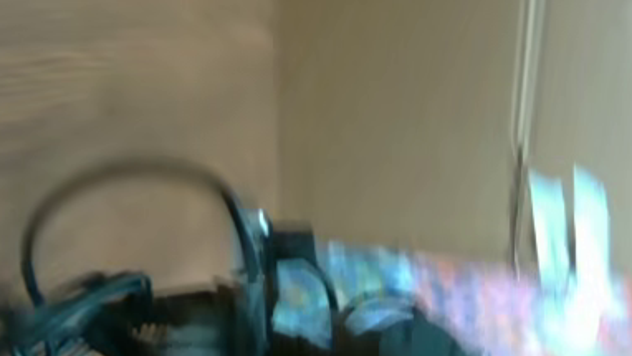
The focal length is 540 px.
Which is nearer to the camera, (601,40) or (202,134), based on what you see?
(202,134)

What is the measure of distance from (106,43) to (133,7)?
0.188 ft

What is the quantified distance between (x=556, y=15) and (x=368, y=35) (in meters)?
0.304

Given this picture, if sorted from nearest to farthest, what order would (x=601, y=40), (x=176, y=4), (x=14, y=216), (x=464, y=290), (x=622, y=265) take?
(x=14, y=216) → (x=176, y=4) → (x=601, y=40) → (x=622, y=265) → (x=464, y=290)

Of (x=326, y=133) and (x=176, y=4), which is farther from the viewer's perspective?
(x=326, y=133)

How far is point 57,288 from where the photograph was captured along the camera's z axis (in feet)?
1.497

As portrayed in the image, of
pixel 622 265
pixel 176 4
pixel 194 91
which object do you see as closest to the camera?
pixel 176 4

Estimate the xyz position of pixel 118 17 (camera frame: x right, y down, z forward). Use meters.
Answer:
(-0.193, -0.156, 0.499)

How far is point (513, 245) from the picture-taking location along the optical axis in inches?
39.77

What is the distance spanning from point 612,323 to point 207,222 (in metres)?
0.749

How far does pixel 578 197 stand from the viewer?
956 mm

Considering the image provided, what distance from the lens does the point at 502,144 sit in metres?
0.958

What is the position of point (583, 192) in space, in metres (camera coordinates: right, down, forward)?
(0.451, 0.023, 0.951)

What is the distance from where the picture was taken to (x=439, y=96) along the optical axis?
0.957 meters

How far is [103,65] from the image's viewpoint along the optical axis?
19.09 inches

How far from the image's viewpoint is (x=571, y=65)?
2.925ft

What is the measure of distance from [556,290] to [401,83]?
466 millimetres

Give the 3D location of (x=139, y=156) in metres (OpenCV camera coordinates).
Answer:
(-0.189, -0.023, 0.561)

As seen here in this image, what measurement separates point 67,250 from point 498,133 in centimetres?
73.8

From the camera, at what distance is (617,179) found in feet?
3.050

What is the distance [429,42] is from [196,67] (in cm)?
44.8

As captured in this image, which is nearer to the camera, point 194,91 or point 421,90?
point 194,91

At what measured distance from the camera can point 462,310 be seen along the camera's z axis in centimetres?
107.3
